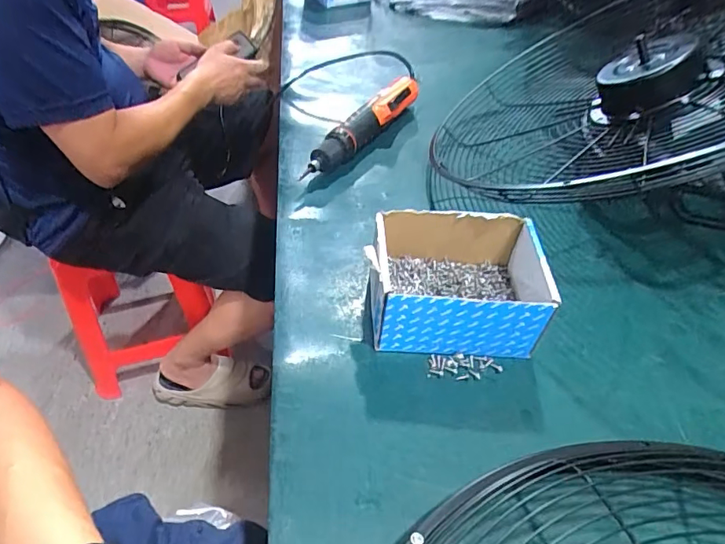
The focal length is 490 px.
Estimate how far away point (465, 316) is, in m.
0.396
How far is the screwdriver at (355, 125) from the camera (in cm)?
64.5
